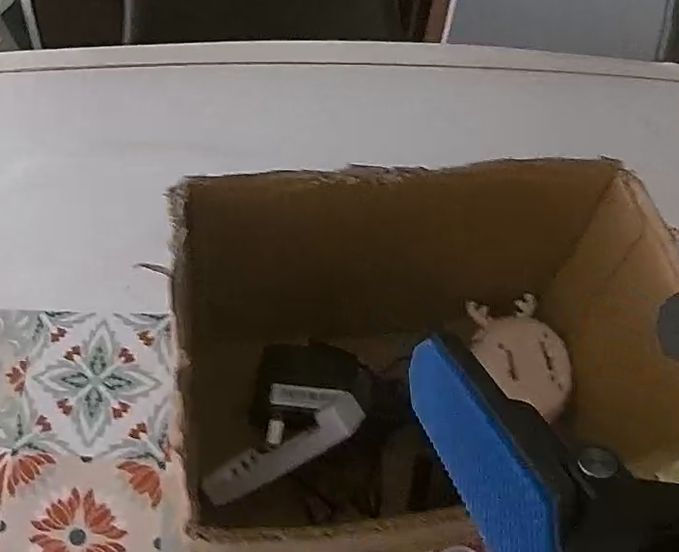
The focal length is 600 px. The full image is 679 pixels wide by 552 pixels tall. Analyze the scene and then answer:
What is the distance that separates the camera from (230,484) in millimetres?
272

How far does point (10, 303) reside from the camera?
354 mm

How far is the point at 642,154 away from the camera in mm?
533

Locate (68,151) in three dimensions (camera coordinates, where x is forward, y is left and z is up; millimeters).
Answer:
(436, 218, 99)

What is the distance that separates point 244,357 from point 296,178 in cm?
14.0

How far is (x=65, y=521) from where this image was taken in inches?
11.36

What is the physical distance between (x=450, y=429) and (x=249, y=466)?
185 millimetres

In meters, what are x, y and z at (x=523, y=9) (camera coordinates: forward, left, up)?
(1.039, -0.386, 0.485)

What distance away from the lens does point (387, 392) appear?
34.4cm

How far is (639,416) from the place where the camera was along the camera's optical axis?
11.34 inches

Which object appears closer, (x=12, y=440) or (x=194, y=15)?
(x=12, y=440)

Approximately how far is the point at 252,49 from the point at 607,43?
3.050ft

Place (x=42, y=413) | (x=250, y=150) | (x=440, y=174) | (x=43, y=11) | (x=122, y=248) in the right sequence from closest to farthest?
(x=440, y=174)
(x=42, y=413)
(x=122, y=248)
(x=250, y=150)
(x=43, y=11)

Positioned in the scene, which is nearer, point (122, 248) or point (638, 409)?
point (638, 409)

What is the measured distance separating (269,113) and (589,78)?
14.39 inches

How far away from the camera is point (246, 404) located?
33.4 cm

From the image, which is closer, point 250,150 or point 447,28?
point 250,150

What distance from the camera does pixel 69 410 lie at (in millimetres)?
325

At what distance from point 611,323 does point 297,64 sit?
0.371 meters

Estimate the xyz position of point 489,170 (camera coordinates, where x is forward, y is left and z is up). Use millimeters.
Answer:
(270, -72, 46)

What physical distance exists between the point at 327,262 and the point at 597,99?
1.407ft

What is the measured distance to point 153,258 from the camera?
39.4 centimetres

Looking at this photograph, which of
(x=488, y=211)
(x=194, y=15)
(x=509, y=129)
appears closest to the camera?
(x=488, y=211)
